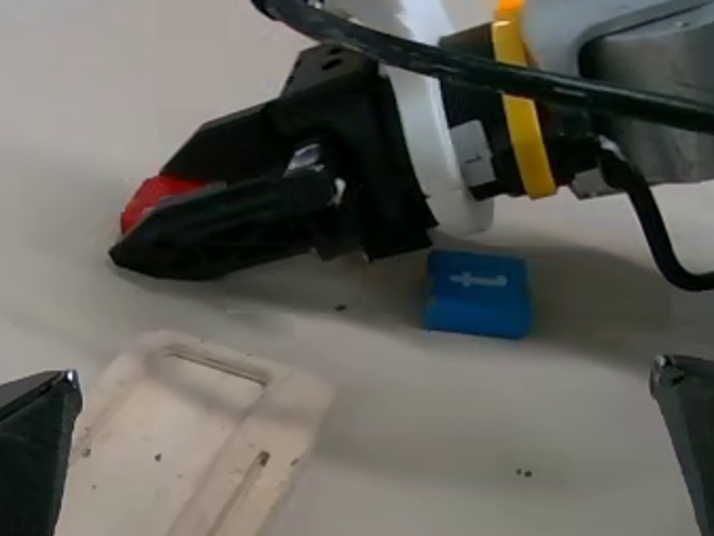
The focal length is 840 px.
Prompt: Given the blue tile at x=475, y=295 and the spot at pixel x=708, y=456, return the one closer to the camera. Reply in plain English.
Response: The spot at pixel x=708, y=456, I think.

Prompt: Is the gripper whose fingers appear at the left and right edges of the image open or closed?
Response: The gripper is open.

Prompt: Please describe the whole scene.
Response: A robotic arm with white and yellow bands and a black cable extends from the upper right, and its black jaws grasp a red object. A blue block marked with a pale letter resembling a "t" rests on the light surface below the arm, and a worn, off-white board with a slot lies at the lower left. The dark fingertips of another gripper are visible at the left and right edges.

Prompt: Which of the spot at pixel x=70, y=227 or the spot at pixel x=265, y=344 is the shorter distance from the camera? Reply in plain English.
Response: The spot at pixel x=265, y=344, by the look of it.

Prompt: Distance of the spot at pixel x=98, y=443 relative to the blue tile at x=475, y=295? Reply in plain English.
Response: Close to 11.6 cm.

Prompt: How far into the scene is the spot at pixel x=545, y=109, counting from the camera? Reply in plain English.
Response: That's 22.9 cm.

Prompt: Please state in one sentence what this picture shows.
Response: The picture shows a black robotic gripper holding a red object above a pale surface, with a blue block and a whitish board nearby.

